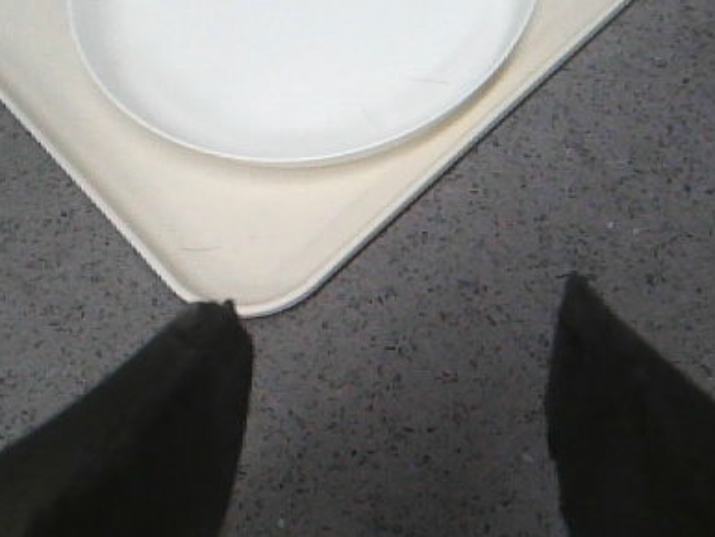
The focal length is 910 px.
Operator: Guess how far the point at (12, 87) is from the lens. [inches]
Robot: 14.0 in
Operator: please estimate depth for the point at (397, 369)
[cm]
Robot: 29.7 cm
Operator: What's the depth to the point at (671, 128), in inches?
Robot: 12.4 in
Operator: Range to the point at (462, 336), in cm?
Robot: 29.8 cm
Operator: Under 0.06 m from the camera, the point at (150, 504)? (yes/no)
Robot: no
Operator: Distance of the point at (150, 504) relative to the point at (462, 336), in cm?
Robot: 21.3 cm
